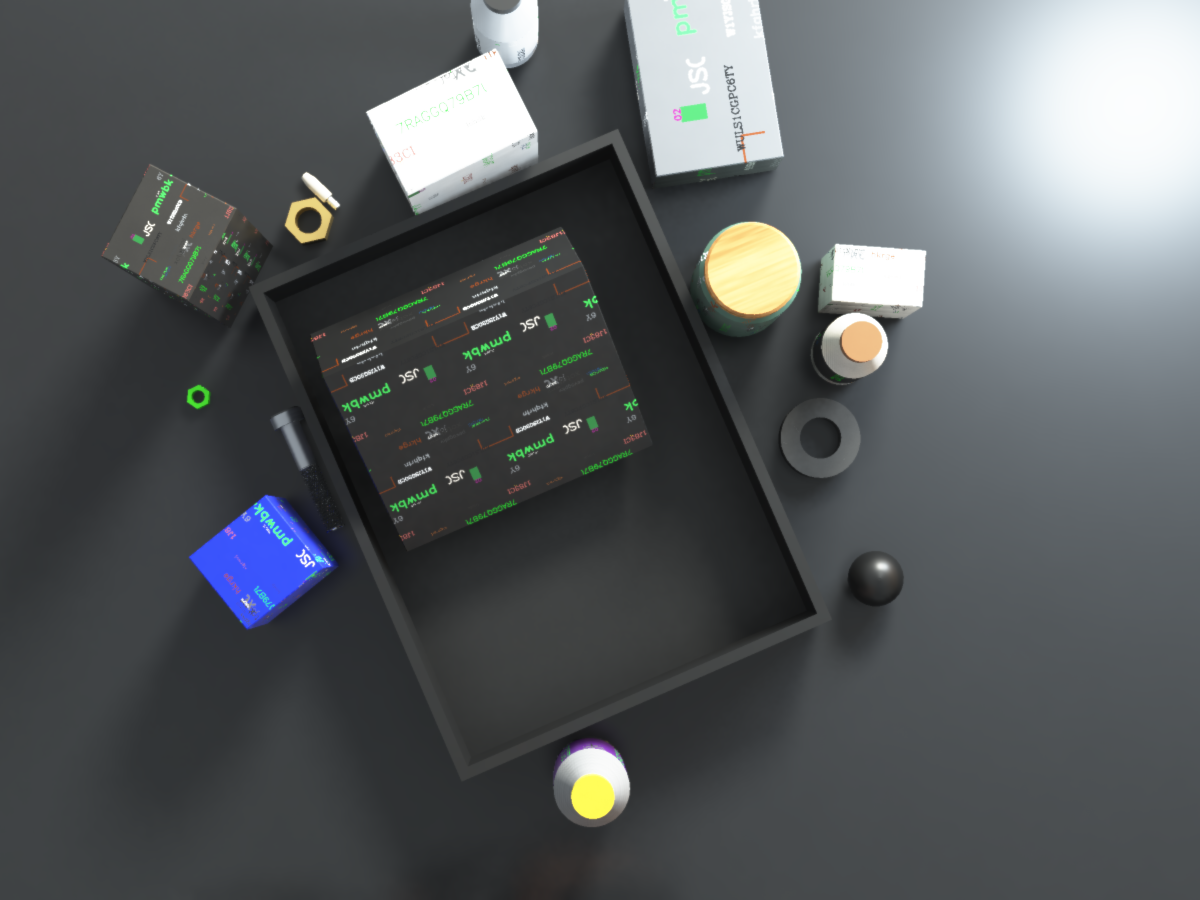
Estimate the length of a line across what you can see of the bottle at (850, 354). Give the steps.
Physical size ~ 4.6 cm
Edge pixels: (834, 321), (862, 376)
Size in pixels = sqrt((862 - 834)**2 + (376 - 321)**2) = 62 px
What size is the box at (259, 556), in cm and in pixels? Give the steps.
Physical size ~ 7.3 cm
Edge pixels: (232, 522), (295, 600)
Size in pixels = sqrt((295 - 232)**2 + (600 - 522)**2) = 100 px
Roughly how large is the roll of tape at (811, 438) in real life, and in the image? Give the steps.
Physical size ~ 6.3 cm
Edge pixels: (778, 438), (859, 438)
Size in pixels = 859 - 778 = 81 px
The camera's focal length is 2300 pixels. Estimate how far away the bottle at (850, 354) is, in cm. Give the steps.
Distance from the camera = focal length * physical size / size in pixels = 2300 * 4.6 / 62 = 170.6 cm
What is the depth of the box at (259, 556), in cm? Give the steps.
Distance from the camera = focal length * physical size / size in pixels = 2300 * 7.3 / 100 = 167.9 cm
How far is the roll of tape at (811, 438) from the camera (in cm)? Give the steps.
Distance from the camera = focal length * physical size / size in pixels = 2300 * 6.3 / 81 = 178.9 cm
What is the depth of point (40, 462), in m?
1.781
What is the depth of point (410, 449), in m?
1.681
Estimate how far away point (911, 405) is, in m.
1.796
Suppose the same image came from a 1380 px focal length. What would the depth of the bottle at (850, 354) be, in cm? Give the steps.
Distance from the camera = focal length * physical size / size in pixels = 1380 * 4.6 / 62 = 102.4 cm
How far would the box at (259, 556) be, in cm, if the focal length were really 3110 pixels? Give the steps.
Distance from the camera = focal length * physical size / size in pixels = 3110 * 7.3 / 100 = 227.0 cm
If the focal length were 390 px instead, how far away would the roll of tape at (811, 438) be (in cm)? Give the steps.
Distance from the camera = focal length * physical size / size in pixels = 390 * 6.3 / 81 = 30.3 cm
